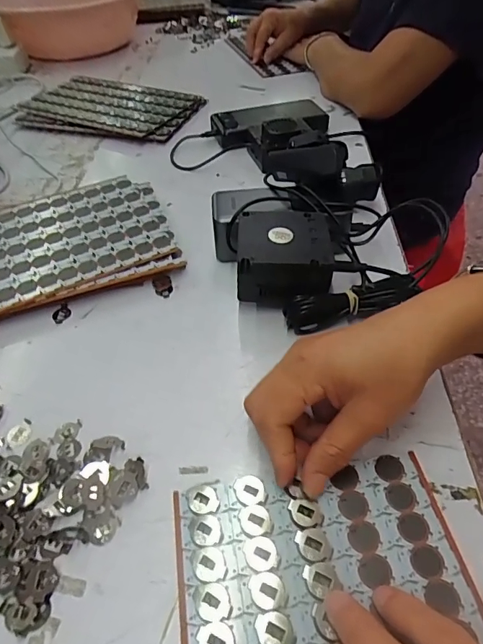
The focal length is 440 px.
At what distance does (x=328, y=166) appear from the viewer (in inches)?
16.35

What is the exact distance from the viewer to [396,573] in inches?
9.50

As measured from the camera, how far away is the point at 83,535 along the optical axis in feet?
0.851

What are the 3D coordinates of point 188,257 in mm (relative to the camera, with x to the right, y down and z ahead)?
(-52, -63, 429)

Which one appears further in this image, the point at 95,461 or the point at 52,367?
the point at 52,367

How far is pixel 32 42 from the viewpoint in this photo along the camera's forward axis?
2.810ft

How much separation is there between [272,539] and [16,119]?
70.8cm

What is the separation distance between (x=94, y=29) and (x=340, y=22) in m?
0.489

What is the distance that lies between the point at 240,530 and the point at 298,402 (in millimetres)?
84

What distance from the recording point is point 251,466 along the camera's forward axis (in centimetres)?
28.4

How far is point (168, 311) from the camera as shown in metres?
0.388

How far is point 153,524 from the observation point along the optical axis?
0.265m

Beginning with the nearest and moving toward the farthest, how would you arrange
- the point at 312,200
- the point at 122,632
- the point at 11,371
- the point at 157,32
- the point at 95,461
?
the point at 122,632 → the point at 95,461 → the point at 11,371 → the point at 312,200 → the point at 157,32

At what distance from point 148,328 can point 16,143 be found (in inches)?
17.64

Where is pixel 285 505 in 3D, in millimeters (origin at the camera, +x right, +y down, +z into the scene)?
(27, 113, 268)

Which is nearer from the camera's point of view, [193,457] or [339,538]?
[339,538]

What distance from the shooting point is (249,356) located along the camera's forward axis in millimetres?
349

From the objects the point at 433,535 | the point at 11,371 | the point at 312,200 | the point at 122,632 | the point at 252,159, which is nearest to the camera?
the point at 122,632

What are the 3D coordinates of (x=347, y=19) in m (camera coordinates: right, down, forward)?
(0.213, -0.607, 0.872)

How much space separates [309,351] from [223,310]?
0.456 ft

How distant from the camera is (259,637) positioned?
22.1 cm

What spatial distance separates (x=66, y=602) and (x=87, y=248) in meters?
0.293

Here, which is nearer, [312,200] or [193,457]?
[193,457]
